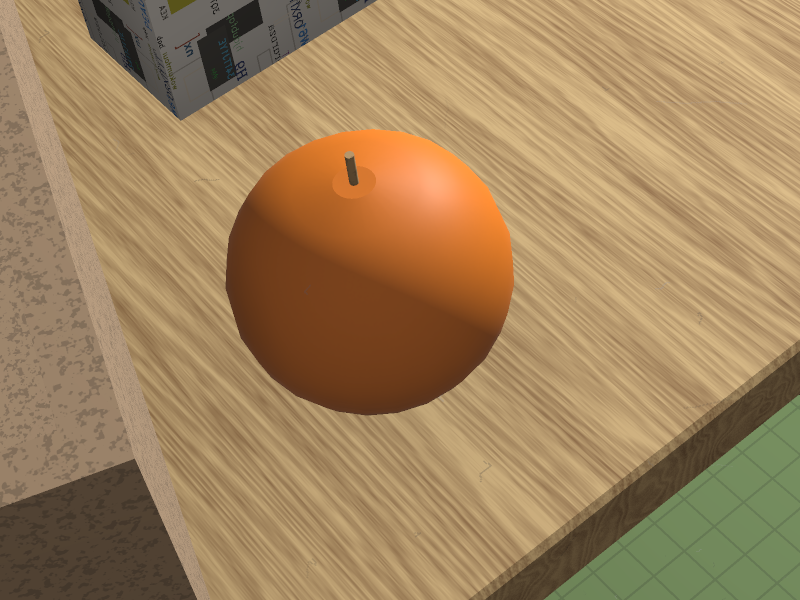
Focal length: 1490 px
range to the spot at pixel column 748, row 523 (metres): 1.176
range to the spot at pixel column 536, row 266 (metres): 0.453
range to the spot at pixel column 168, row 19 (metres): 0.475
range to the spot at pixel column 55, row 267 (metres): 0.311
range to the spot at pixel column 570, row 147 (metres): 0.482
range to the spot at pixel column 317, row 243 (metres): 0.375
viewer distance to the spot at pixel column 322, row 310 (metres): 0.374
